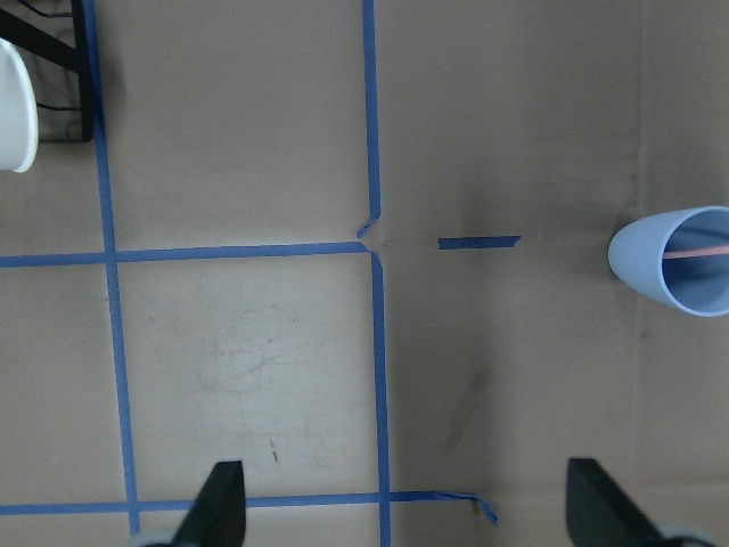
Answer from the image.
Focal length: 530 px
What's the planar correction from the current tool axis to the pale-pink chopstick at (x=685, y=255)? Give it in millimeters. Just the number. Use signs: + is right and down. (258, -44)
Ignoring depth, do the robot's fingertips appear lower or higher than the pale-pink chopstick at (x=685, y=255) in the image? lower
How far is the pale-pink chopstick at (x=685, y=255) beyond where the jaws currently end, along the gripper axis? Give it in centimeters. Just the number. 29.3
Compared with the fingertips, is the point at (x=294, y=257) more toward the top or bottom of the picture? top
